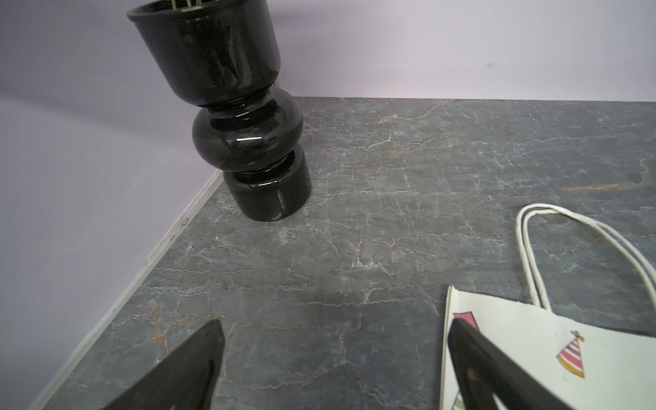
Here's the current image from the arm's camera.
| shift to point the gripper at the bag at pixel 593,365 | Right 16.9 centimetres; down 6.7 centimetres. |
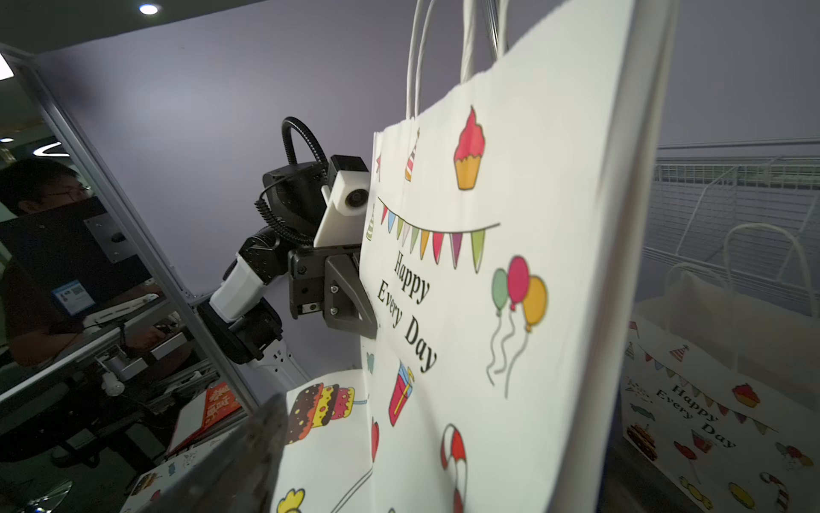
| shift to point the gripper at the bag at pixel 508,177 | Right 2.6 centimetres; up 6.9 centimetres. |
